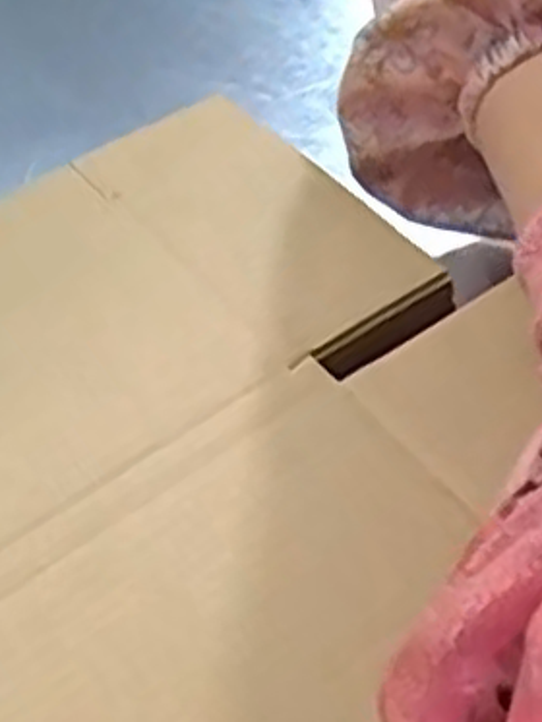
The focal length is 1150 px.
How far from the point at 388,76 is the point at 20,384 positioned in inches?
5.16

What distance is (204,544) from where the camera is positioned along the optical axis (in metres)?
0.264

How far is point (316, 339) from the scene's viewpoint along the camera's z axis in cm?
29.6

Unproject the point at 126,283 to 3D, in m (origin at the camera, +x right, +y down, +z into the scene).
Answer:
(-0.040, -0.021, 0.317)

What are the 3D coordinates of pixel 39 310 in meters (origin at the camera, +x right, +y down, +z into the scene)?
(-0.063, -0.014, 0.314)

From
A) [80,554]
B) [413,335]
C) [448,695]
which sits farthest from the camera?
[413,335]

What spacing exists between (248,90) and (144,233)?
23.3cm

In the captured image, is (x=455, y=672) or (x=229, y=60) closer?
(x=455, y=672)

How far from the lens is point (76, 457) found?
0.918ft

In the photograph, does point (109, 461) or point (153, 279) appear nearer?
point (109, 461)

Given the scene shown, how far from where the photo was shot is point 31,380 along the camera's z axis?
0.299 meters

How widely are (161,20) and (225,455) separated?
0.372 m

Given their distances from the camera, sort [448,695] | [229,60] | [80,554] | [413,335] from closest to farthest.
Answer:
[448,695], [80,554], [413,335], [229,60]

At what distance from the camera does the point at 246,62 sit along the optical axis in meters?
0.555

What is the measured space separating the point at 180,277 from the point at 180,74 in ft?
0.882

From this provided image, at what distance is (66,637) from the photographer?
25.1 cm

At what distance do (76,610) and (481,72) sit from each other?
170mm

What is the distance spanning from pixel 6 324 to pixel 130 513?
7.5cm

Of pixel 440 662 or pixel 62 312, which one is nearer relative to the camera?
pixel 440 662

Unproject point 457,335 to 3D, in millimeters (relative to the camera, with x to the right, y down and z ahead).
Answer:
(47, -7, 297)

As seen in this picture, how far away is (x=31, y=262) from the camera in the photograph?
325mm

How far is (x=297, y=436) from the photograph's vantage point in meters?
0.280

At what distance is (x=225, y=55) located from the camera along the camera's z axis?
56.2 cm
